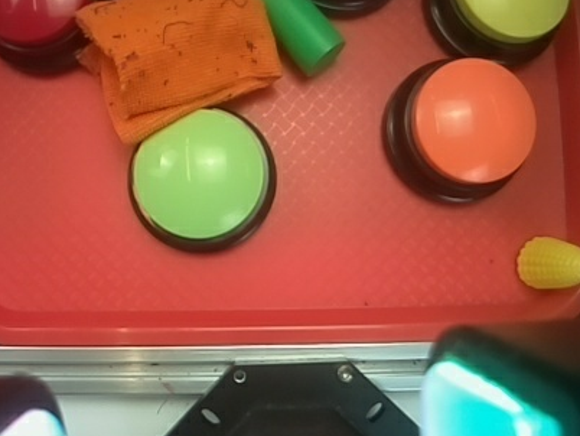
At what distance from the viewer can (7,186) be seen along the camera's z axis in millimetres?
270

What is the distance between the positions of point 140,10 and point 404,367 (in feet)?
0.82

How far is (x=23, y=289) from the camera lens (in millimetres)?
266

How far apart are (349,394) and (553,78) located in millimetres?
237

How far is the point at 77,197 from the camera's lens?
0.898ft

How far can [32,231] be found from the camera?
0.27 metres

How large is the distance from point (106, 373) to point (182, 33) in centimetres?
19.0

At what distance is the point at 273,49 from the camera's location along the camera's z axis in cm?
26.8

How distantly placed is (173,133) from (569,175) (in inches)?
9.63

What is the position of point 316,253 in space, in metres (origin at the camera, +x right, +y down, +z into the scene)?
(0.016, 0.021, 0.285)

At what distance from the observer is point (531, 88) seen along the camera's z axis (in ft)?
1.02

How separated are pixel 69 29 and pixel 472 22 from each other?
23.0 centimetres

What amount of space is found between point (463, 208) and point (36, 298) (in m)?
0.26

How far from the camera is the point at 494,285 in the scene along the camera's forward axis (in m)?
0.29

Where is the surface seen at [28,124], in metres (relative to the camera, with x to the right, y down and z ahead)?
(-0.158, -0.057, 0.274)

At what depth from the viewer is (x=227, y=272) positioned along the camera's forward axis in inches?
10.96

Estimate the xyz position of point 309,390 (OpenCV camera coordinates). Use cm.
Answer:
(1.1, 9.4, 25.8)

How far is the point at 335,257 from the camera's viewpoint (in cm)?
28.6

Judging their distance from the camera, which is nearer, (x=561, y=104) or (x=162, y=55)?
(x=162, y=55)
